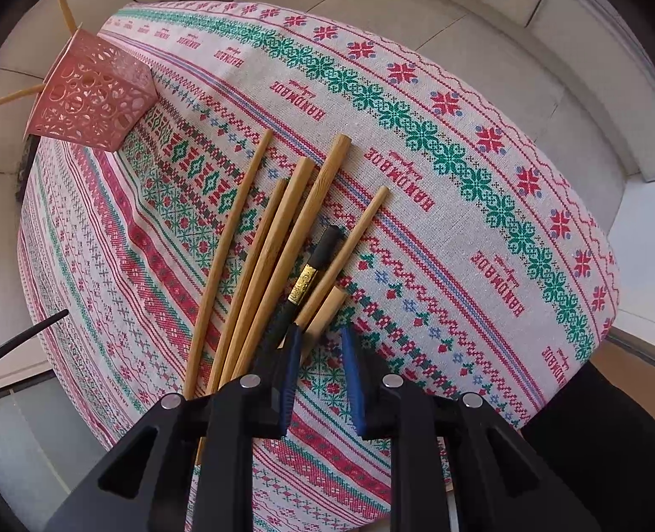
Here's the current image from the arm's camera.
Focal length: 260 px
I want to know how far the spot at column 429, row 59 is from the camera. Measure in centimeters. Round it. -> 10 centimeters
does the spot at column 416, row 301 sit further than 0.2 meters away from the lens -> no
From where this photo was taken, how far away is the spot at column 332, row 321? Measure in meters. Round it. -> 0.12 meters
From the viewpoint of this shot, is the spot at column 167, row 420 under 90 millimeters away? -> yes
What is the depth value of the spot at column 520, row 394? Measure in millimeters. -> 103 millimeters
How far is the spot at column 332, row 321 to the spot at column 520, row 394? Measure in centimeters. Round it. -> 12 centimeters
